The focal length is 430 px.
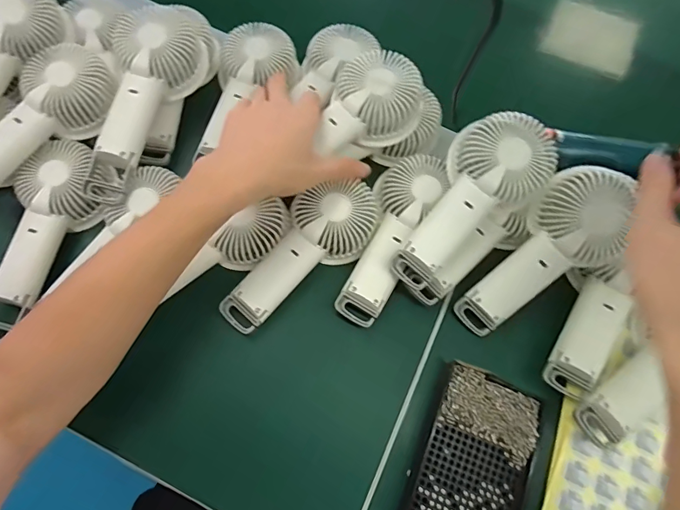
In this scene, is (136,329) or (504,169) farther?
(504,169)

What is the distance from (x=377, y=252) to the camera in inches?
16.11

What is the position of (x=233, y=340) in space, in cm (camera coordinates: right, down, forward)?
(-10.6, 8.4, 41.0)

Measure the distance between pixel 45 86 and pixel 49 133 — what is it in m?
0.042

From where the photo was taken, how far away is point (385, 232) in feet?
1.359

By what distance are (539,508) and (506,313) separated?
0.545ft

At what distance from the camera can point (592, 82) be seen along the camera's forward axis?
2.898 ft

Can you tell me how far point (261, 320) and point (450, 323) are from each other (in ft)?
0.599

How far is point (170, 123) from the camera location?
0.431m

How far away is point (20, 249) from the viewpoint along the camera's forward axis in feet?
1.205

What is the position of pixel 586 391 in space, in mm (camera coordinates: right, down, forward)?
(219, 122, 404)

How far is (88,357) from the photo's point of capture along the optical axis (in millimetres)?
291

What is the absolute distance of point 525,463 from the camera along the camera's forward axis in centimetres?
37.7

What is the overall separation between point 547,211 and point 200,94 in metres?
0.375

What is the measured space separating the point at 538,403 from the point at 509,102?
29.72 inches

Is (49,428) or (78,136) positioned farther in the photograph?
(78,136)

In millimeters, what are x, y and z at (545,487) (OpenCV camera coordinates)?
(177, 203, 390)

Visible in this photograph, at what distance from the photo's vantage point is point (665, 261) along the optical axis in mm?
292

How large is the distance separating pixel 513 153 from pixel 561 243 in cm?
8.8

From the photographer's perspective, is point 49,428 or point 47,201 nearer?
point 49,428

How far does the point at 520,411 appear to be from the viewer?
1.269ft
